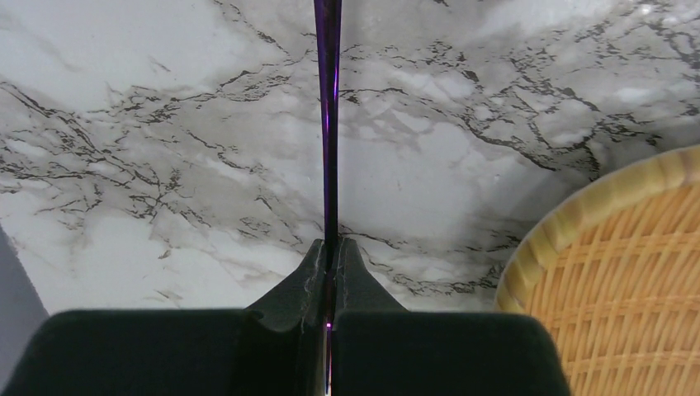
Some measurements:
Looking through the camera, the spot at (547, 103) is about 118mm away.
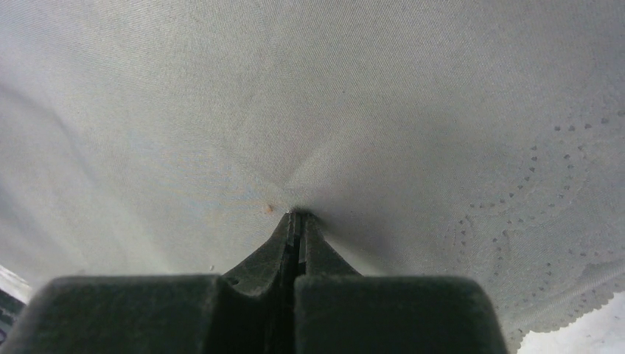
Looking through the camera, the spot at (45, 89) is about 167mm away.
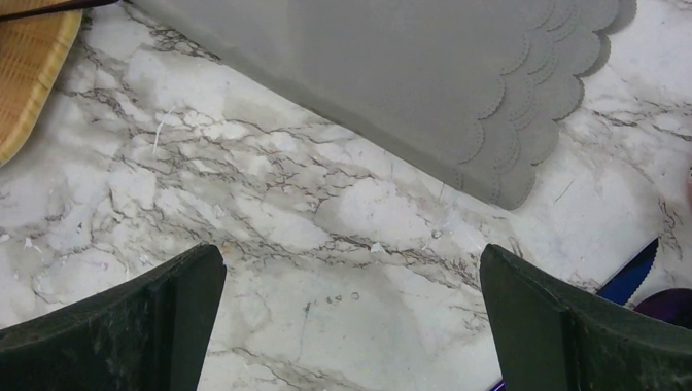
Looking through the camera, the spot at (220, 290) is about 149mm away.
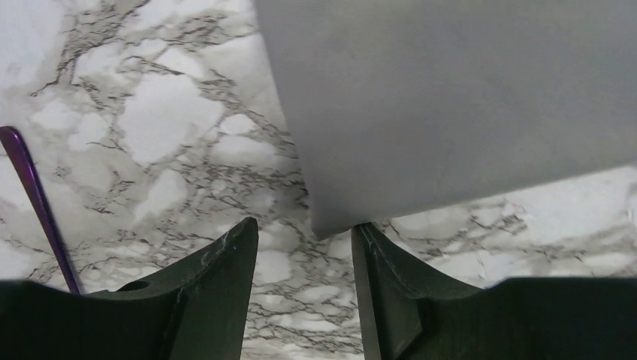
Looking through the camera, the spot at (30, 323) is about 35mm away.
